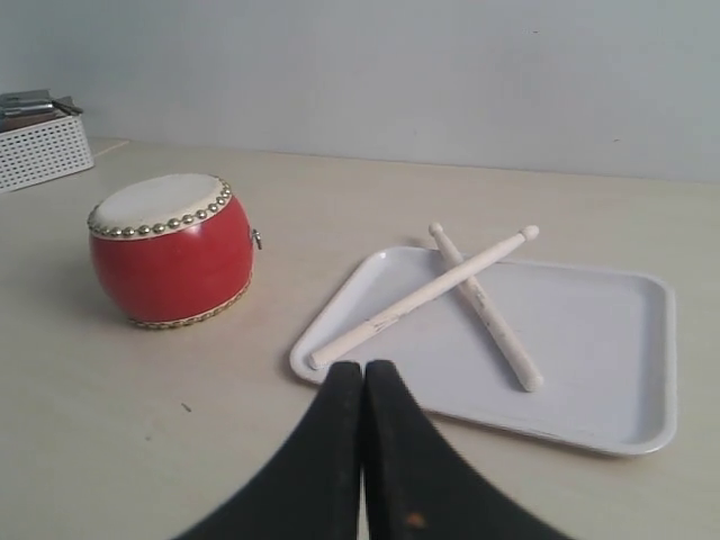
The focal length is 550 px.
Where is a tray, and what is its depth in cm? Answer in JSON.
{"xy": [596, 326], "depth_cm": 42.4}
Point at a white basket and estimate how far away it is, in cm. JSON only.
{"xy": [48, 151], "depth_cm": 88.8}
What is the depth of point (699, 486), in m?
0.305
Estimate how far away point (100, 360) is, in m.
0.469
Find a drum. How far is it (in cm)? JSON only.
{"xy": [173, 239], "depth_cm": 44.2}
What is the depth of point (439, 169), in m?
0.740
